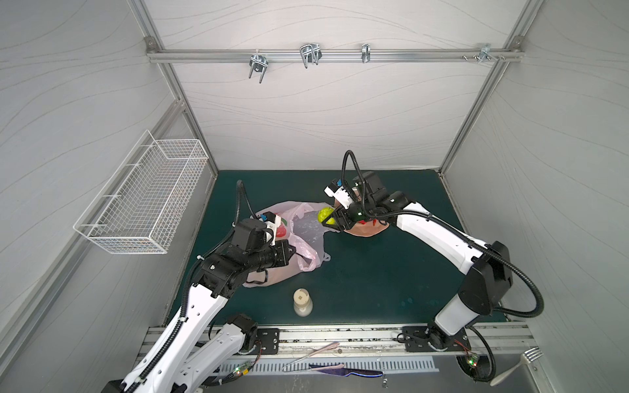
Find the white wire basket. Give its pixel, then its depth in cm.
(141, 206), 70.3 cm
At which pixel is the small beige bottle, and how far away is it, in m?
(303, 306), 0.746 m
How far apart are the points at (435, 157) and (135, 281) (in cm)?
132.9
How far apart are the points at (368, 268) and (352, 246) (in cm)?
10.0
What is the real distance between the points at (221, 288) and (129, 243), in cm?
29.4
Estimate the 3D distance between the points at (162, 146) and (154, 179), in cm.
11.2
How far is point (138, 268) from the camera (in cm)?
73.6
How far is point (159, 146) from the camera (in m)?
0.791
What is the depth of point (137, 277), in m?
0.728
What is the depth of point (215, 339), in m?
0.584
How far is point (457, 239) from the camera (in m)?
0.493
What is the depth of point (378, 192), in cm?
63.8
